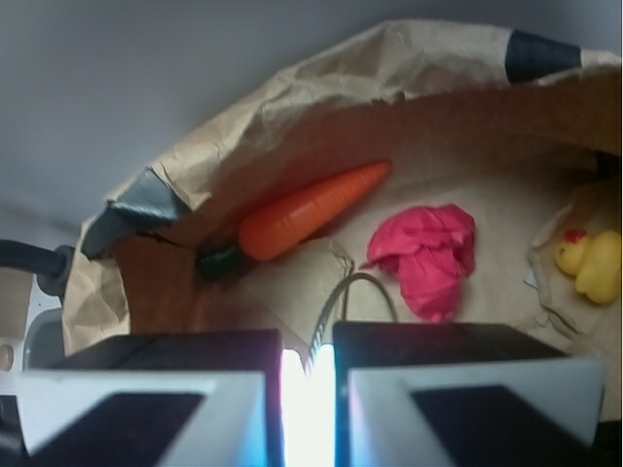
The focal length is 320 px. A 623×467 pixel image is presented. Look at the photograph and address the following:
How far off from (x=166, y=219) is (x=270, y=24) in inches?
3.17

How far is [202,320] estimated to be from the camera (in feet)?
0.696

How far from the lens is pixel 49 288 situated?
0.262 meters

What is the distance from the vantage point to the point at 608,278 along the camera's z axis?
0.422ft

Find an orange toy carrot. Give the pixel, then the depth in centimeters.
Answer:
[311,208], 18.2 centimeters

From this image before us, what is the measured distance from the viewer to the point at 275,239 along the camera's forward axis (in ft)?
0.622

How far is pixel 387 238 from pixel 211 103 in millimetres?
106

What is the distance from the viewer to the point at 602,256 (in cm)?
13.0

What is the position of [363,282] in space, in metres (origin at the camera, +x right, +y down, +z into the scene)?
(0.039, 0.026, 0.189)

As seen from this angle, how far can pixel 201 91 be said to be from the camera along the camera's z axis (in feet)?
0.478

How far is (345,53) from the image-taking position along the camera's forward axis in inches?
3.98

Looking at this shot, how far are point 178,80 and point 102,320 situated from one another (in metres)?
0.105

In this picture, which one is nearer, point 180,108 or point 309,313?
point 180,108

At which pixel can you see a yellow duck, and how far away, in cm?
(592, 262), 13.2 cm

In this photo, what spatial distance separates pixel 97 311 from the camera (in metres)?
0.109

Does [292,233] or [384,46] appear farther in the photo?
[292,233]

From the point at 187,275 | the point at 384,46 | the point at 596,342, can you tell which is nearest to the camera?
the point at 384,46

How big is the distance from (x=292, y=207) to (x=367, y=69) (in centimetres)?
9.4

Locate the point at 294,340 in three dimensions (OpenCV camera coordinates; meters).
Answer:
(-0.001, 0.061, 0.192)

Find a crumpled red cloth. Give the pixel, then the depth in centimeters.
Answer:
(427,252), 14.8 centimeters
